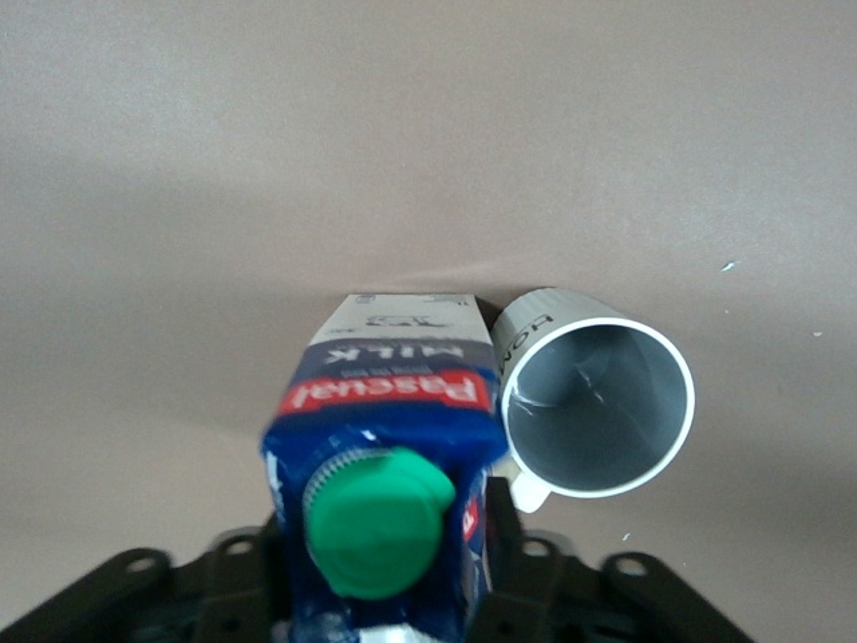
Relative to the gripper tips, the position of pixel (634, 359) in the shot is higher.
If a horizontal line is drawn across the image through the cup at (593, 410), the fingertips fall below it.
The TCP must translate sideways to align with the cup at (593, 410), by 3.8 inches to the right.
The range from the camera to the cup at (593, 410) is 11.0 inches.
